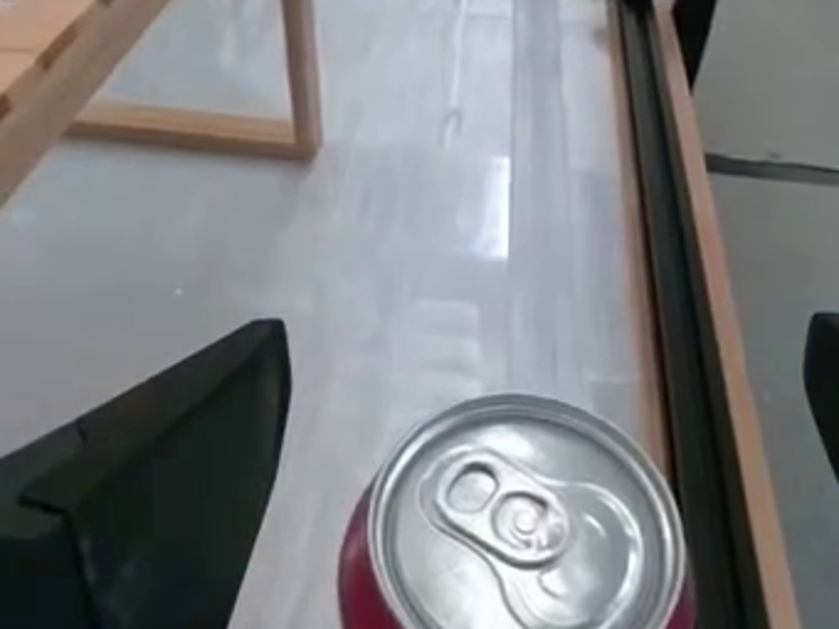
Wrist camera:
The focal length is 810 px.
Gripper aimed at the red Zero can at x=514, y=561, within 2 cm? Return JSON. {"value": false}
